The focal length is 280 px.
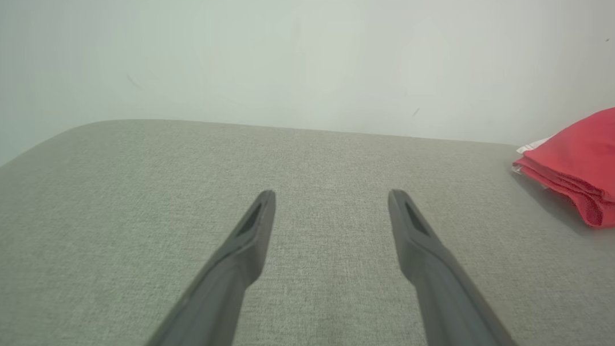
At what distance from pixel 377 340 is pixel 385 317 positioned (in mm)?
17

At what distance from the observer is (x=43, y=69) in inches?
21.63

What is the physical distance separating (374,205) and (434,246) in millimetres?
197

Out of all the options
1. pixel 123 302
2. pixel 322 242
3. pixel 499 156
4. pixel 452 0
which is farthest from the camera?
pixel 452 0

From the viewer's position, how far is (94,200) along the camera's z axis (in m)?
0.262

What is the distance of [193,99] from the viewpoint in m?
0.586

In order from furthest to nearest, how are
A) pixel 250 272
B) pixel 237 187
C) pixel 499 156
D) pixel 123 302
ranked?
pixel 499 156 > pixel 237 187 > pixel 123 302 > pixel 250 272

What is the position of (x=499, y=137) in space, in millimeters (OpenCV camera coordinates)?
(468, -87, 637)

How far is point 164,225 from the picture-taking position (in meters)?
0.236

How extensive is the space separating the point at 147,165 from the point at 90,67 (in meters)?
0.388

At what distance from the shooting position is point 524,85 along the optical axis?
1.898ft

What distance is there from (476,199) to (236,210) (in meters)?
0.253

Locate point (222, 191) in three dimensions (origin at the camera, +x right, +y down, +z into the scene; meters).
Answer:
(-0.083, 0.019, 0.277)

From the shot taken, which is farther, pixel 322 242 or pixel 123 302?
pixel 322 242

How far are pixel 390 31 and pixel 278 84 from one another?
24.1 centimetres

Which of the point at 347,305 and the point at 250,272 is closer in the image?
the point at 250,272

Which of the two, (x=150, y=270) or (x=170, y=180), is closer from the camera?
(x=150, y=270)

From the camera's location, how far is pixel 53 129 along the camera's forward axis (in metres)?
0.604

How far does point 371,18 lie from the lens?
52.1cm

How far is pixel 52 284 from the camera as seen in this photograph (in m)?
0.189

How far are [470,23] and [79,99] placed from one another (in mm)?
791

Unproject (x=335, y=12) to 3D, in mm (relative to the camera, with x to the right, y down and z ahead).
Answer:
(53, -294, 518)

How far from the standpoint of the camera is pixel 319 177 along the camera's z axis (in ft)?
1.003
